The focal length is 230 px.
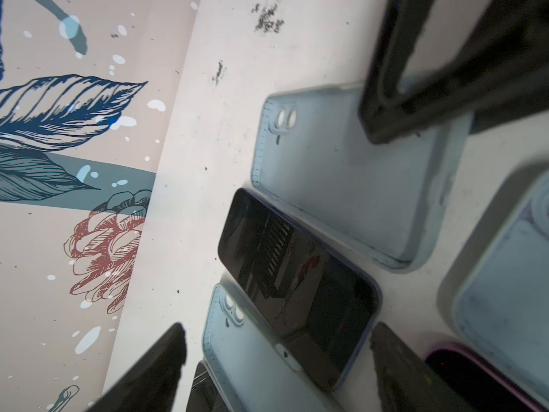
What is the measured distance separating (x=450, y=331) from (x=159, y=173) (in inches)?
17.33

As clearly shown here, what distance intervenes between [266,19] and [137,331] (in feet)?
1.585

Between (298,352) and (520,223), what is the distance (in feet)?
0.439

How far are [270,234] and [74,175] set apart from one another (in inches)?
15.12

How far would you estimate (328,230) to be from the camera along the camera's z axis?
153 millimetres

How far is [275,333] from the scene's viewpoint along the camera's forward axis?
17.7cm

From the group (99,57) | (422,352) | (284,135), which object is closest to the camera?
(422,352)

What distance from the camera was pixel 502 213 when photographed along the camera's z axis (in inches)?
3.72

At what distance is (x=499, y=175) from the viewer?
9.6cm

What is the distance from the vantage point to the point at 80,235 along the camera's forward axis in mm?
418

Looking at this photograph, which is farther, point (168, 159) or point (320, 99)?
point (168, 159)

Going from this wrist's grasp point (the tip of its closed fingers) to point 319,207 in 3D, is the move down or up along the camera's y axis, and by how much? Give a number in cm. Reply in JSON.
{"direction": "up", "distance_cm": 4.8}

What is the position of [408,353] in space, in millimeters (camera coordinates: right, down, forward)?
(43, 44, 74)

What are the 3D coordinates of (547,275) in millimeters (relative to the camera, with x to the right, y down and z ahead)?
(99, 24, 84)

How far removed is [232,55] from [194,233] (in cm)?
20.9

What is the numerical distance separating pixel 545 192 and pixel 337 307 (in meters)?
0.103

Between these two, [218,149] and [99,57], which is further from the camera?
[99,57]

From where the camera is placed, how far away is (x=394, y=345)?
0.078 meters

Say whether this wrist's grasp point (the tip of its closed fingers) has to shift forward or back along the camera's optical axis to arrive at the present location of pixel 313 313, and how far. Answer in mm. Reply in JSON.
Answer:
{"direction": "forward", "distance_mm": 56}

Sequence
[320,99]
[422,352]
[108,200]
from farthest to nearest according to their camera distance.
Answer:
[108,200]
[320,99]
[422,352]

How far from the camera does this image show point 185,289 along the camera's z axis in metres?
0.296

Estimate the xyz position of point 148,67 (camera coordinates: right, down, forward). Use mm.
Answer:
(-207, -213, 379)

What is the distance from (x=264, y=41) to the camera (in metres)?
0.228

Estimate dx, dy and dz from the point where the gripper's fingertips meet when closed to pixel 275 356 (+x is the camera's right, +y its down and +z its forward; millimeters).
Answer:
(0, 58, 83)

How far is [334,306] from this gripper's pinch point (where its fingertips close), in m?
0.058

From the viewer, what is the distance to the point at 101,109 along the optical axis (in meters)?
0.367

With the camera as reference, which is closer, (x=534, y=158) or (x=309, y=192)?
(x=534, y=158)
